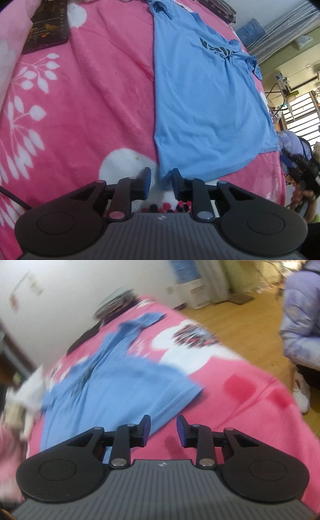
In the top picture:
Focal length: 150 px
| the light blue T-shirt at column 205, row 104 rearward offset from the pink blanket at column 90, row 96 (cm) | 9.7 |
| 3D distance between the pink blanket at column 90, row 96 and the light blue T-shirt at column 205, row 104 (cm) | 18.2 |
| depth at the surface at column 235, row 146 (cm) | 25.9 |
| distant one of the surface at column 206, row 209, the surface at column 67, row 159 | surface at column 67, row 159 |
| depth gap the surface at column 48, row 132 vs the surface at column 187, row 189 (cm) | 2.1 |
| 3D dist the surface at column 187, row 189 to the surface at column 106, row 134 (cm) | 9.7 |
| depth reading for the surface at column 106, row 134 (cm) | 14.7 |
